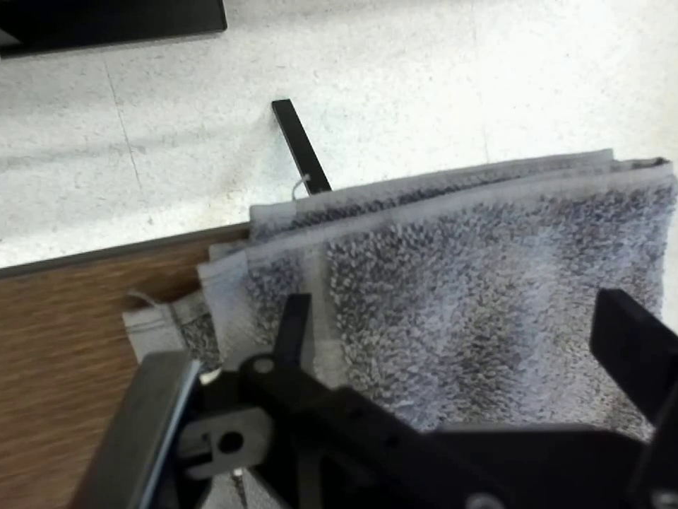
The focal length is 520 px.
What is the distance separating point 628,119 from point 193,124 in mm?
782

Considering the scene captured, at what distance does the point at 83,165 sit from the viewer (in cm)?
77.2

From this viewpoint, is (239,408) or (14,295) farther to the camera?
(14,295)

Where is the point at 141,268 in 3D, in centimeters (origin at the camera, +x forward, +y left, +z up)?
(16.2, 6.0, -0.4)

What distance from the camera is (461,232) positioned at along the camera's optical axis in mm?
167

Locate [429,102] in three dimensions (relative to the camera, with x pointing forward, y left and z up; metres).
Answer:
(0.861, -0.151, 0.255)

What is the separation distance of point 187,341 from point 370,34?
2.500 ft

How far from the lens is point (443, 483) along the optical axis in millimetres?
71

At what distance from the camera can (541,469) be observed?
8.4 centimetres

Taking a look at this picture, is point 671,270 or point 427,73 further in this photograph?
point 671,270

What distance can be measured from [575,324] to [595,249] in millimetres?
29

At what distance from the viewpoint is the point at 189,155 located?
801 mm

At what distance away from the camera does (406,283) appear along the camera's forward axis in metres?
0.167

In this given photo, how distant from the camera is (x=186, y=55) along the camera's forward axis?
2.533 ft

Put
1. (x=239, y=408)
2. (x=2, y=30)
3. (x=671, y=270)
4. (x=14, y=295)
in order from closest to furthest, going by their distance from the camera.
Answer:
(x=239, y=408) → (x=14, y=295) → (x=2, y=30) → (x=671, y=270)

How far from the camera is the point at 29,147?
0.753 metres

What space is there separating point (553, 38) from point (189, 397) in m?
0.970

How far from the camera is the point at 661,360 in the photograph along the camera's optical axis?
0.123 meters

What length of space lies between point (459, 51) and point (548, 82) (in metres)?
0.179

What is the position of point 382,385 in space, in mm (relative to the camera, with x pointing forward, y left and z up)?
(176, -15, -45)

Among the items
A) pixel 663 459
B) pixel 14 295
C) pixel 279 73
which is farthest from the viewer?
pixel 279 73

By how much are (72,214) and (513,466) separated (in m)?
0.818

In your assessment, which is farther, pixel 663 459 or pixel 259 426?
pixel 259 426
